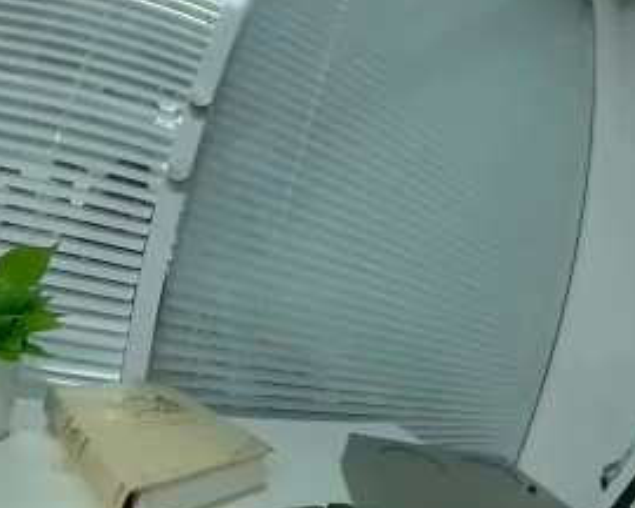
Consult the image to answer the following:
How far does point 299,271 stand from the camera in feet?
1.828

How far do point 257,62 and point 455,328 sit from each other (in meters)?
0.617

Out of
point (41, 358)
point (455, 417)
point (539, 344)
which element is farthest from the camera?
point (539, 344)

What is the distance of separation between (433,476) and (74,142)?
1.923 feet

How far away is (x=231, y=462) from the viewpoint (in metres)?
0.269

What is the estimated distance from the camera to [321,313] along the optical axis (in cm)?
57.2

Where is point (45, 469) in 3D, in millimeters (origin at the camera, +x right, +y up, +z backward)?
(-251, -179, -235)

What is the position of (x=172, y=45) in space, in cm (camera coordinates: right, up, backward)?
(-19.5, 29.5, -46.5)

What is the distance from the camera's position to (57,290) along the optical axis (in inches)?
15.72

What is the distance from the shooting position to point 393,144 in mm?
643

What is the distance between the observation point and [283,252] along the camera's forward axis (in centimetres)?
54.6

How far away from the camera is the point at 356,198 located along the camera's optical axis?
60.6 cm

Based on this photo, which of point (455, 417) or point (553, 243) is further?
point (553, 243)

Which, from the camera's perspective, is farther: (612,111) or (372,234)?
(612,111)

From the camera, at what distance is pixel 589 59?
1.049 metres

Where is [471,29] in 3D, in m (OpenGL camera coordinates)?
(0.339, 0.530, -0.750)

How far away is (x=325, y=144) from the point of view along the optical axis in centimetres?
58.2

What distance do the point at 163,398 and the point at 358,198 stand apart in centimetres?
42.9

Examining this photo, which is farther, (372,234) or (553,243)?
(553,243)

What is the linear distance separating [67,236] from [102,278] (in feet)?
0.232

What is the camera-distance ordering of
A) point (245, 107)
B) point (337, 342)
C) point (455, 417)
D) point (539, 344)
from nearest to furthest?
point (245, 107)
point (337, 342)
point (455, 417)
point (539, 344)

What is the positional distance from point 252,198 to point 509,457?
100.0 cm

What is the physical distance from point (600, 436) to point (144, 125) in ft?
4.166
